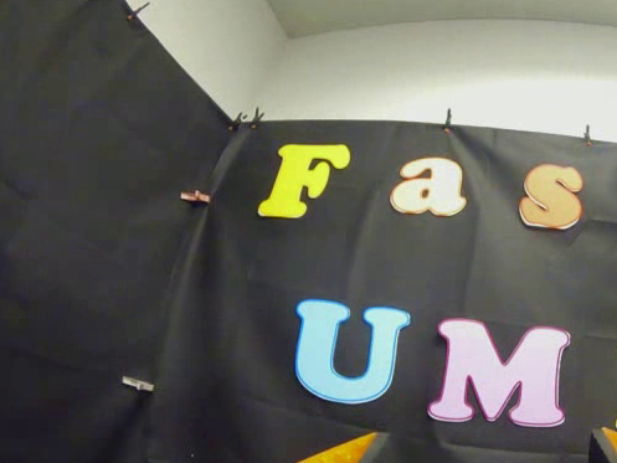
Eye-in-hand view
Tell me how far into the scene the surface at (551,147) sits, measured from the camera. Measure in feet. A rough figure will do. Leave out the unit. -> 4
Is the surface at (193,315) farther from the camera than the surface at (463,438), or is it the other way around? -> surface at (193,315)
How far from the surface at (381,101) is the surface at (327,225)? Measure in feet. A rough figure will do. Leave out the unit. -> 3
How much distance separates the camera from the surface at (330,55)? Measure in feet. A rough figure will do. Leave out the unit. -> 8
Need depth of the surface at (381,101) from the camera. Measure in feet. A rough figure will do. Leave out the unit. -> 6
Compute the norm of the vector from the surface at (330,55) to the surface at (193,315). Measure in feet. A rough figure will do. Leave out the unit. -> 6
